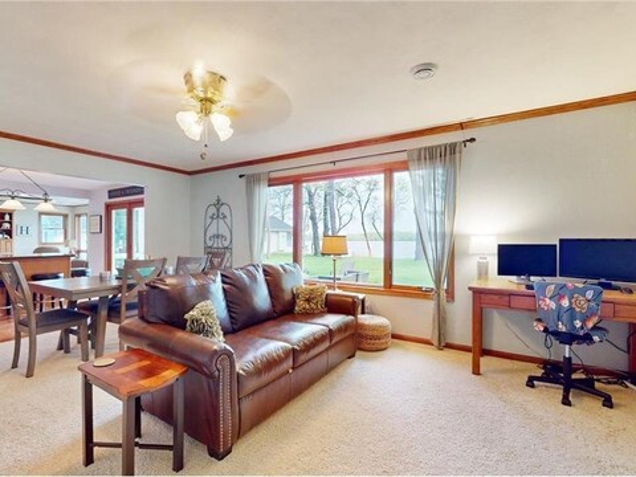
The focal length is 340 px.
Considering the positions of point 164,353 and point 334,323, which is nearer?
point 164,353

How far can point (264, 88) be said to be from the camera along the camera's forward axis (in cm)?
273

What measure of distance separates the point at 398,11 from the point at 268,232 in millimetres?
3766

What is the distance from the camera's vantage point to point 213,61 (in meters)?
2.27

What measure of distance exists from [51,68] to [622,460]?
4383mm

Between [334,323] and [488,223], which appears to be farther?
[488,223]

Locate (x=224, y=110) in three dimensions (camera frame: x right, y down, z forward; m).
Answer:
(-0.87, -1.17, 3.06)

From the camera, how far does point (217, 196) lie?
5.70 meters

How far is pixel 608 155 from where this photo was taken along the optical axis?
10.5ft

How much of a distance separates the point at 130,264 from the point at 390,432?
2.85 metres

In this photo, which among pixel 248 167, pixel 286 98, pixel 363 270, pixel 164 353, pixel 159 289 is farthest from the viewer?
pixel 248 167

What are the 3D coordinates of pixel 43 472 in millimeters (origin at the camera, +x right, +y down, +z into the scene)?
(-1452, 1233, 1694)

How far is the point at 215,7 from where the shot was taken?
1.75 metres

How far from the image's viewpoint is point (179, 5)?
1732mm

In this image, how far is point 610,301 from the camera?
8.73 ft

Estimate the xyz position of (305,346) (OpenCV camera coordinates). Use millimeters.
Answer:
(-107, 833, 2612)

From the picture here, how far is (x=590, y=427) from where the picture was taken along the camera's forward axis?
2.34m

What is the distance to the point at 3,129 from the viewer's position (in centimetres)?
357

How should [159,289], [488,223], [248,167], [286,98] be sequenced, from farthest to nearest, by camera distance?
1. [248,167]
2. [488,223]
3. [286,98]
4. [159,289]

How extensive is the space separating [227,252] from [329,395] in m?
3.49

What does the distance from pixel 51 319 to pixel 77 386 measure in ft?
2.71

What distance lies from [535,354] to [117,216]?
7944 mm

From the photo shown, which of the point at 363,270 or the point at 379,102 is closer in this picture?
the point at 379,102
